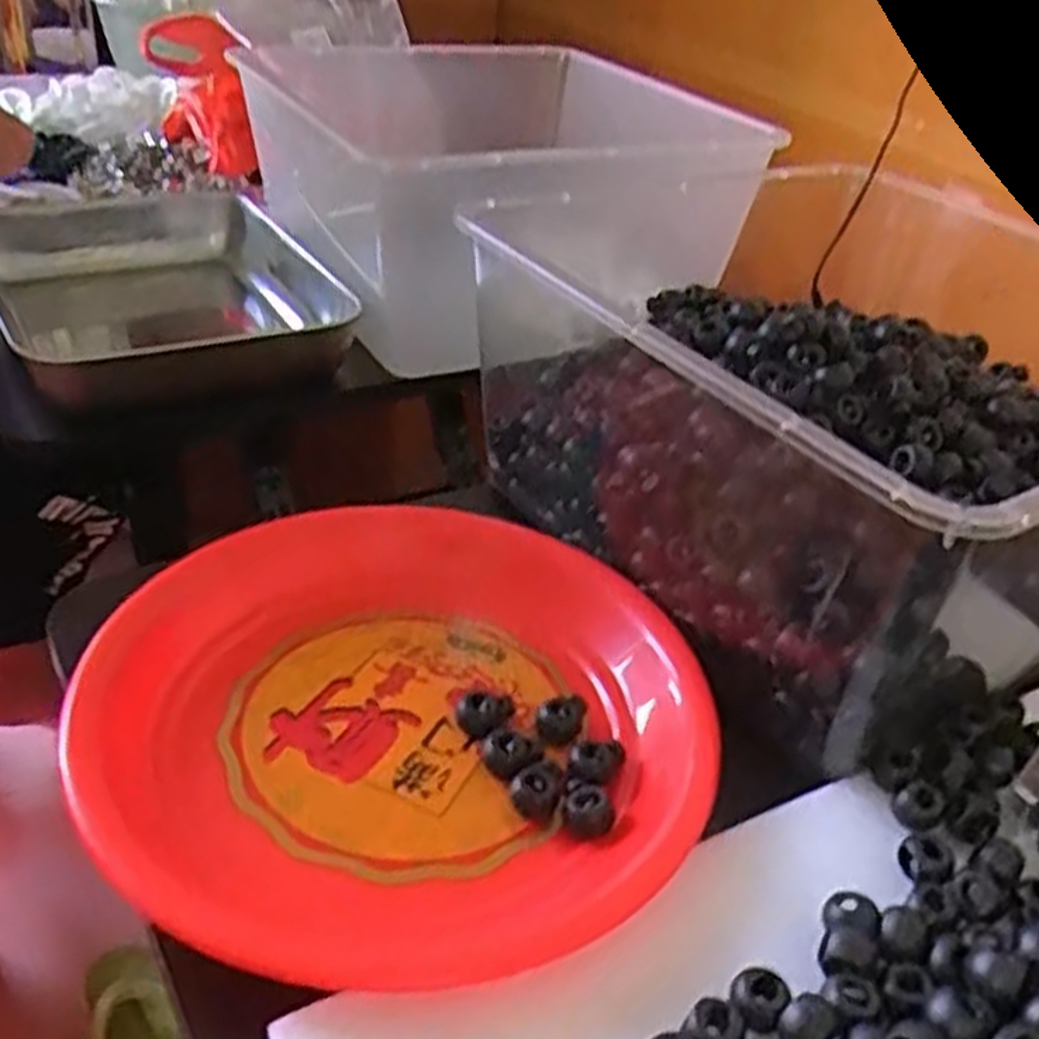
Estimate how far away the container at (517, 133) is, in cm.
73.3
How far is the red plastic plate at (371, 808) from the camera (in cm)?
37.6
